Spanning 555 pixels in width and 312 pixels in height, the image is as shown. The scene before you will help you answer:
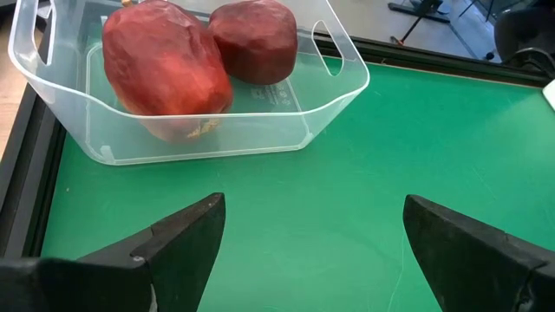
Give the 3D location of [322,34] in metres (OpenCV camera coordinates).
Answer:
(0.049, -0.147, 0.329)

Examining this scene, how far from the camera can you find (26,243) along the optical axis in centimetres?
14.4

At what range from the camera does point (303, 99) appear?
0.27 meters

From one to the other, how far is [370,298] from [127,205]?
179mm

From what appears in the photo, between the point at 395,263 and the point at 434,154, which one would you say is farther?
the point at 434,154

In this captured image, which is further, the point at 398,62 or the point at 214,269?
the point at 398,62

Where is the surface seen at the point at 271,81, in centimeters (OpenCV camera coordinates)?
(-0.8, -7.0, 25.3)

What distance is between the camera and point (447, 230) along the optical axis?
0.08 metres

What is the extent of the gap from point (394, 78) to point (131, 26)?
308 mm

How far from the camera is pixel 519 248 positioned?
0.06 meters

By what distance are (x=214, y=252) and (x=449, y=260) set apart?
0.07 meters

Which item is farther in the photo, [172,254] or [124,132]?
[124,132]

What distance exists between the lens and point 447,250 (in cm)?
7.7

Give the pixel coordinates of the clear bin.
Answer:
(338, 95)

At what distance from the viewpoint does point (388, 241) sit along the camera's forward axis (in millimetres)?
231

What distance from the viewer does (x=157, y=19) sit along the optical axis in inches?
6.49

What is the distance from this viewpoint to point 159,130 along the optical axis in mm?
164

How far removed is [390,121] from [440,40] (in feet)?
11.07
